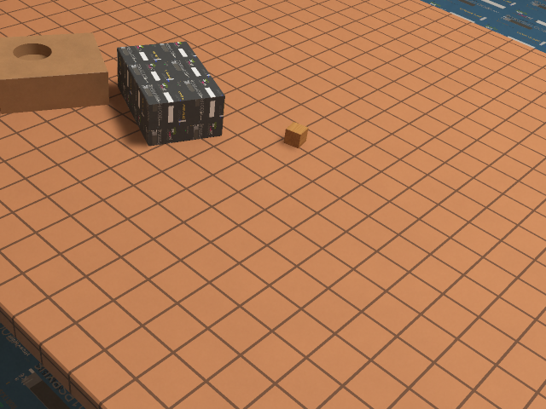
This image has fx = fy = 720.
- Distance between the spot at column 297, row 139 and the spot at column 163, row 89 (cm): 18
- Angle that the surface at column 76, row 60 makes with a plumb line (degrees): 90
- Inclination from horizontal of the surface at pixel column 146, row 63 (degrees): 0
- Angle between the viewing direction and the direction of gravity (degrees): 52
